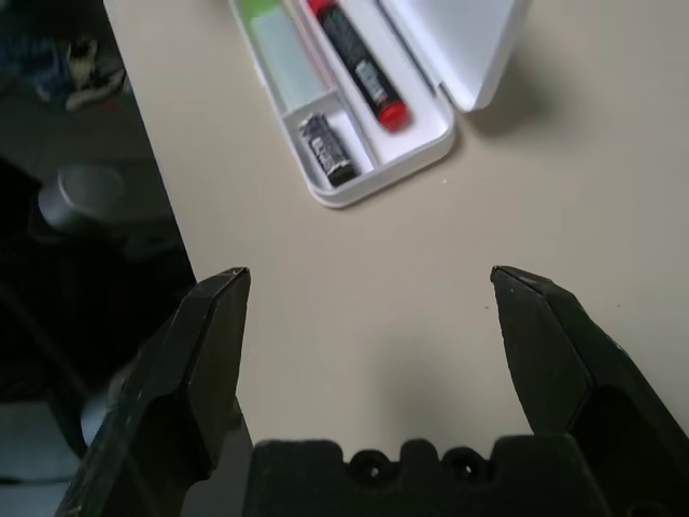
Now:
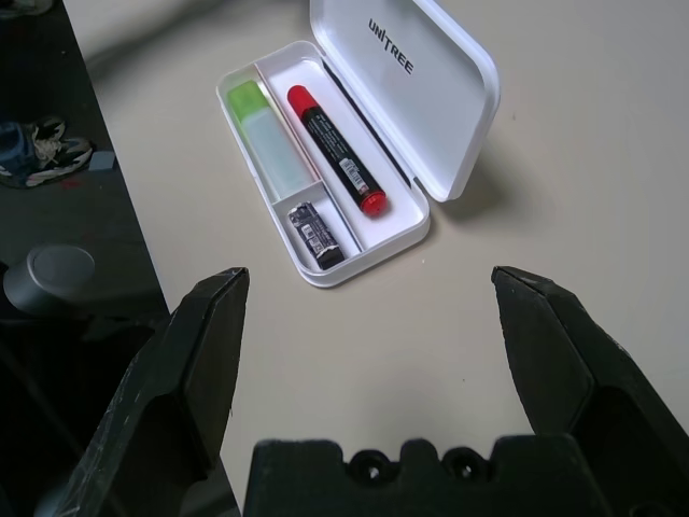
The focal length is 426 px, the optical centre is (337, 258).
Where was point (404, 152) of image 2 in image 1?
[429, 53]
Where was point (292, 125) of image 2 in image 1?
[306, 25]
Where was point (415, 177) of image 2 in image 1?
[440, 82]
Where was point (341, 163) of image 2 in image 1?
[358, 67]
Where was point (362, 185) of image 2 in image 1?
[380, 93]
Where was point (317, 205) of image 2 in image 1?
[329, 116]
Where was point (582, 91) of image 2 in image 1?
out of view
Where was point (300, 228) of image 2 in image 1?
[311, 143]
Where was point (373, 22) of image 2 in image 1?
out of view
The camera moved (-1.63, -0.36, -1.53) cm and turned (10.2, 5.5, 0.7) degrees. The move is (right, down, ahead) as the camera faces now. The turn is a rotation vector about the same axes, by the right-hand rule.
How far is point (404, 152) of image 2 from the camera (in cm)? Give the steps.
Same point in image 1: (429, 53)
Lens distortion: small
Corrected for the turn = (429, 53) rotated by (-10.2, -5.5, -0.7) degrees = (380, 141)
Disparity in x = 380 − 404 = -24 px
Pixels from centre = 380 − 337 = 43 px
Depth = (focal length × move right − pixels from centre × move ahead) ÷ disparity = (426 × (-1.63) − 43 × (-1.53)) ÷ (-24) = (-694.38 − (-65.79)) ÷ (-24) = -628.59 ÷ (-24) = 26.2 cm
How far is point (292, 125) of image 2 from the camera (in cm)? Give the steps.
Same point in image 1: (306, 25)
Lens distortion: small
Corrected for the turn = (306, 25) rotated by (-10.2, -5.5, -0.7) degrees = (266, 114)
Disparity in x = 266 − 292 = -26 px
Pixels from centre = 266 − 337 = -71 px
Depth = (focal length × move right − pixels from centre × move ahead) ÷ disparity = (426 × (-1.63) − (-71) × (-1.53)) ÷ (-26) = (-694.38 − 108.63) ÷ (-26) = -803.01 ÷ (-26) = 30.9 cm
